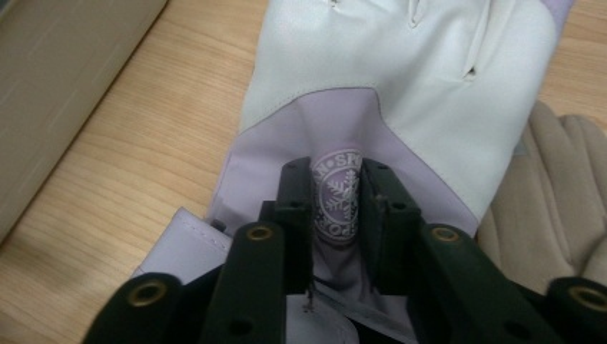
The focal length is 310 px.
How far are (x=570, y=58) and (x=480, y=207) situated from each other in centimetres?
14.0

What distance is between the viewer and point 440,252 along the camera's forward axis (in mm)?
63

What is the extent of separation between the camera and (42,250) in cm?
18.0

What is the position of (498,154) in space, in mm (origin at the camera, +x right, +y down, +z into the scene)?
(64, -6, 101)

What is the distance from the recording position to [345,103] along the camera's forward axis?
0.100 metres

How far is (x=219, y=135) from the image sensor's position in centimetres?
18.9

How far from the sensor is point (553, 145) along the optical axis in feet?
0.476

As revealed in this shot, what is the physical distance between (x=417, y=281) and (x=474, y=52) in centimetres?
7.9

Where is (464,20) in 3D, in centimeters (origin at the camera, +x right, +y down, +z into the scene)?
(5.5, -5.1, 10.4)

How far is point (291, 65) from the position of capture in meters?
0.104

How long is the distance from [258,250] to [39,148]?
188 mm

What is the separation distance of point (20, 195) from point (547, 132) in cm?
28.6

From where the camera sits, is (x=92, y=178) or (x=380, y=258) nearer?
(x=380, y=258)

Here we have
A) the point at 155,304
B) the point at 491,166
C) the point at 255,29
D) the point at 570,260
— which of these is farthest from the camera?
the point at 255,29

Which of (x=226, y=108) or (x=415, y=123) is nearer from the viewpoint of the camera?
(x=415, y=123)

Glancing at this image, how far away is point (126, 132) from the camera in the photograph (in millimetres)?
199

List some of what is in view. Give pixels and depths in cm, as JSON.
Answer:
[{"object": "snowflake badge", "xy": [340, 197], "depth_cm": 9.5}]

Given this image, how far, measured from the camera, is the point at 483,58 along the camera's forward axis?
101mm
